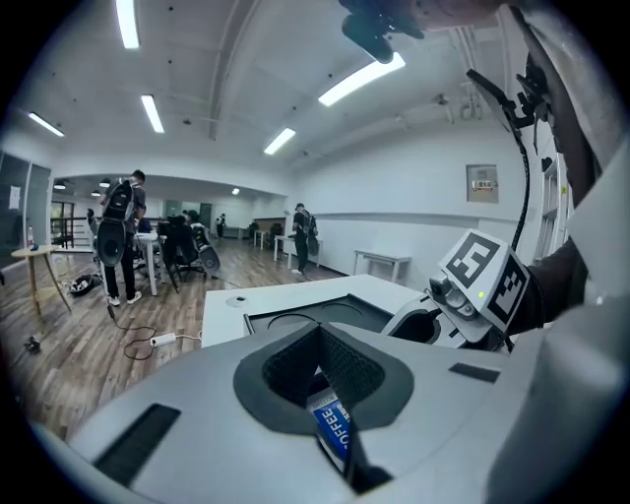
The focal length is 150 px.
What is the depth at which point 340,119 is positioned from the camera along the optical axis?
244.0cm

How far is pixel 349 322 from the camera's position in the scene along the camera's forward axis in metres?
0.248

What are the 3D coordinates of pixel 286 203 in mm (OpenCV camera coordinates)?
(-1071, -1650, 5062)

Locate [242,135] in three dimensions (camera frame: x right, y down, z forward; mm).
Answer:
(-1958, -3014, 3095)

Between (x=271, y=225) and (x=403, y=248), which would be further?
(x=271, y=225)

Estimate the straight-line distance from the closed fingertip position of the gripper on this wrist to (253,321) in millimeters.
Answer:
161

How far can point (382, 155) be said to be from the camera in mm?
2531

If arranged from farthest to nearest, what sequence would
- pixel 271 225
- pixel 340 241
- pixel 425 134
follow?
pixel 271 225 → pixel 340 241 → pixel 425 134

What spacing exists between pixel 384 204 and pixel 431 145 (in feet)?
4.462

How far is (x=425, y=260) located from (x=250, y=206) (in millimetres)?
5688

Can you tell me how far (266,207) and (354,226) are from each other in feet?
12.575

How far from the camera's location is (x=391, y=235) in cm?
257.4

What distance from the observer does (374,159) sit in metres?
2.673

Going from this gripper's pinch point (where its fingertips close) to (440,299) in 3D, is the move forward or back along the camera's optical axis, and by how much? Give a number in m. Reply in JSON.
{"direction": "forward", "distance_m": 0.033}

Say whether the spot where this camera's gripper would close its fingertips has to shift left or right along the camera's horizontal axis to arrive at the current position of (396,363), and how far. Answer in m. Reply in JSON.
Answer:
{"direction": "right", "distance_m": 0.029}

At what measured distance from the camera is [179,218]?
5.397 feet

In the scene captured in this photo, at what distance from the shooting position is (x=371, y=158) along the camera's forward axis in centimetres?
271.6

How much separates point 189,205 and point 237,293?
19.438 ft

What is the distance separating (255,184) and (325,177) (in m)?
2.137

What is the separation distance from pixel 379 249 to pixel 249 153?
14.695ft

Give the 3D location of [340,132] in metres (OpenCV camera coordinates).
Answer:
(0.512, -2.655, 2.827)

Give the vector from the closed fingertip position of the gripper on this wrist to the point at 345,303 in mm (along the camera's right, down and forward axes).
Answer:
(53, 66, 206)

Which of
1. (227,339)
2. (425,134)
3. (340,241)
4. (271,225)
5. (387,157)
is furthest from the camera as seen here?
(271,225)

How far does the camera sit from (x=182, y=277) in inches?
77.33

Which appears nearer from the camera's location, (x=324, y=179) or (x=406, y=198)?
(x=406, y=198)

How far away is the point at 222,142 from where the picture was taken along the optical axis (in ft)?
10.679
